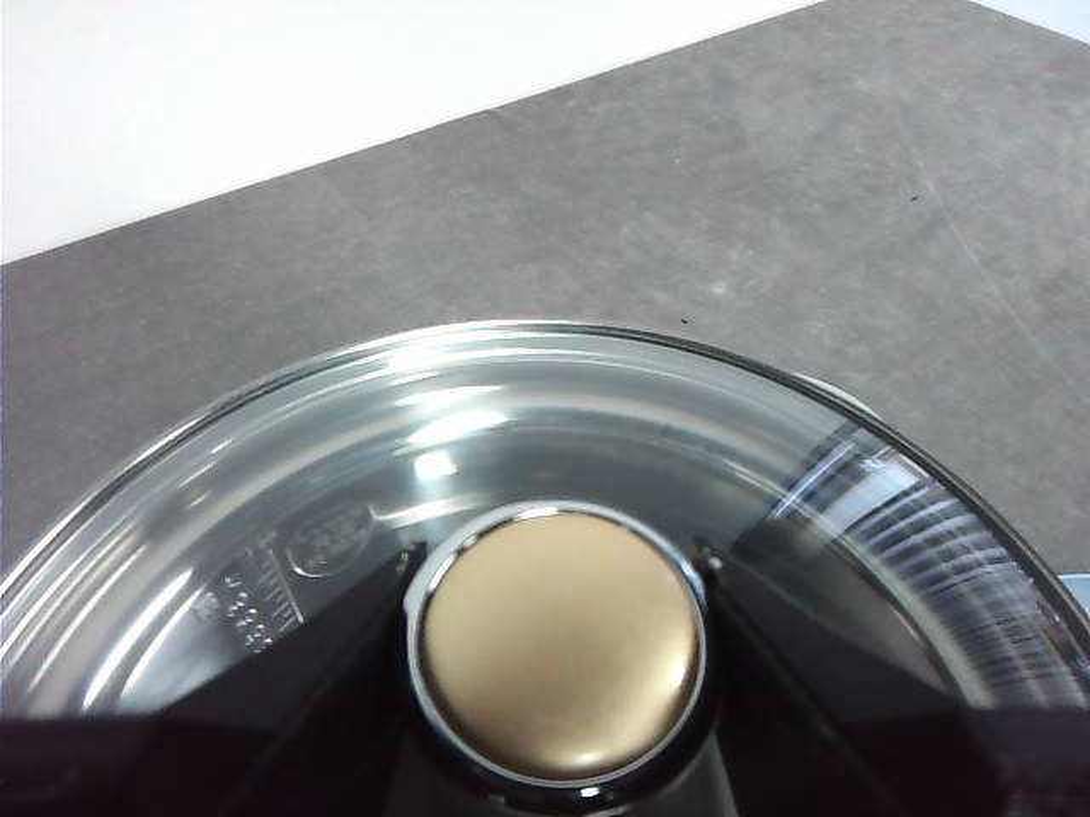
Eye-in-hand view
The camera sees the tan knob at a depth of 10.6 cm.
The breadth of the tan knob is about 3.8 cm.
